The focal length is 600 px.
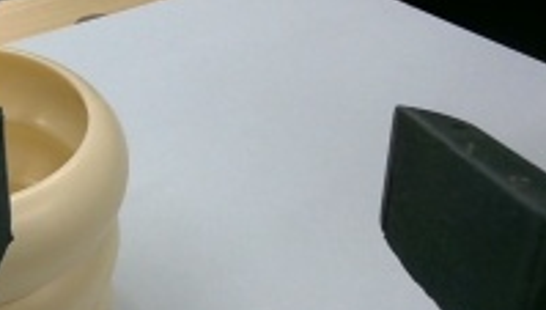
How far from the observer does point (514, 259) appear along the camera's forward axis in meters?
0.079

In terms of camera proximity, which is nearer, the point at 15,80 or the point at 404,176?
the point at 404,176

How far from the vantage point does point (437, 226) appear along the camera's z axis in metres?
0.095

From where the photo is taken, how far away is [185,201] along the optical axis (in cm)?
30.3

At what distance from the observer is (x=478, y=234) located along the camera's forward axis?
0.086 meters

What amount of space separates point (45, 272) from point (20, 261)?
12 mm

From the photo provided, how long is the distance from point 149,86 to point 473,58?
274mm

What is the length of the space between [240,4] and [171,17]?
7.3cm

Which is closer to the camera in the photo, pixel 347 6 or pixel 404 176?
pixel 404 176

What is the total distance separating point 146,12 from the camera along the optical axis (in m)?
0.458

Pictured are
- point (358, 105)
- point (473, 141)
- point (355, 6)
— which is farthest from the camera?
point (355, 6)

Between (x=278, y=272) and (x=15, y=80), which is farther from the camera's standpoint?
(x=278, y=272)

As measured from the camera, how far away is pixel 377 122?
40.8cm

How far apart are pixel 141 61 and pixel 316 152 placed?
0.439ft

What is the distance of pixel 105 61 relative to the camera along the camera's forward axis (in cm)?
38.7

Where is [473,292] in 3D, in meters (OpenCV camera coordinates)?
(0.026, 0.018, 0.087)

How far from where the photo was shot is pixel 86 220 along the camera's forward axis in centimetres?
16.3

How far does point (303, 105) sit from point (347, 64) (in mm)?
77

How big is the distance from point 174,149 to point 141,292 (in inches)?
3.97

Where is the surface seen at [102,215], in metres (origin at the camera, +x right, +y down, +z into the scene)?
(-0.050, 0.018, 0.170)

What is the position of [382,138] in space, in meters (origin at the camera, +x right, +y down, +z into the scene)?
(0.066, -0.011, 0.394)

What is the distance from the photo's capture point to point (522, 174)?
8.5 centimetres

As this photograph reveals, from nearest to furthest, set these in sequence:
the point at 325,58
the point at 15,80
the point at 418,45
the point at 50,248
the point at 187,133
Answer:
the point at 50,248
the point at 15,80
the point at 187,133
the point at 325,58
the point at 418,45
